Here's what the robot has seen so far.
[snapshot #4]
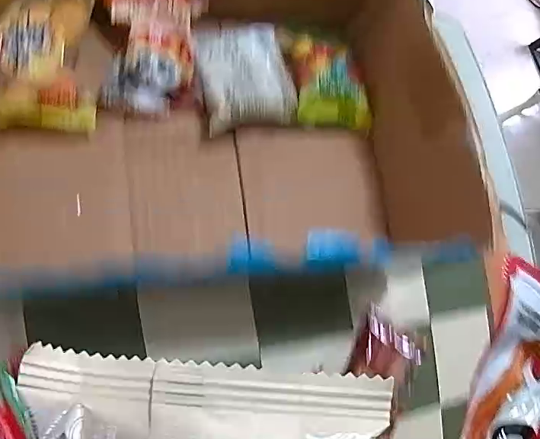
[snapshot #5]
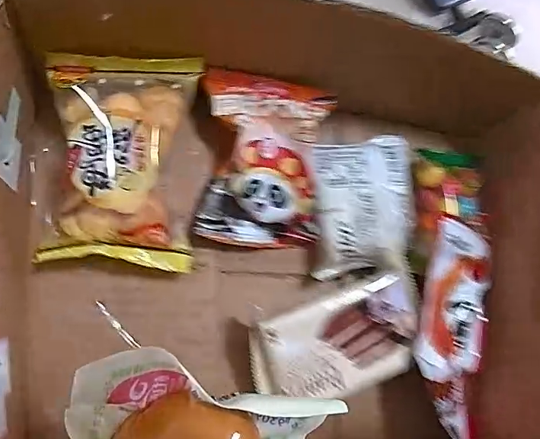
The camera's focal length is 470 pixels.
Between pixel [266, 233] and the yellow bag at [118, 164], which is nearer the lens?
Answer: The yellow bag at [118, 164].
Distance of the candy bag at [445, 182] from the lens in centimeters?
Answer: Approximately 29.9cm.
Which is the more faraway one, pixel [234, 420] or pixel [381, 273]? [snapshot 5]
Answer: Pixel [381, 273].
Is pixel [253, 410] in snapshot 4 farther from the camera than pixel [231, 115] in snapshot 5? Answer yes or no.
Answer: No.
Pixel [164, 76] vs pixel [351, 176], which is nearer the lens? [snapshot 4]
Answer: Pixel [164, 76].
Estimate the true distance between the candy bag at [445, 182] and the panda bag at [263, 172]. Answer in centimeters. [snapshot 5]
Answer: Approximately 12.7cm.
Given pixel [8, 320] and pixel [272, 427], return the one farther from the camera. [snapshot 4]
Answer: Pixel [8, 320].
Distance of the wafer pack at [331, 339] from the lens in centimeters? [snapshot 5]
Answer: Approximately 25.0cm.
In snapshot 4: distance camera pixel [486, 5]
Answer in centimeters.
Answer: Approximately 180.4cm.
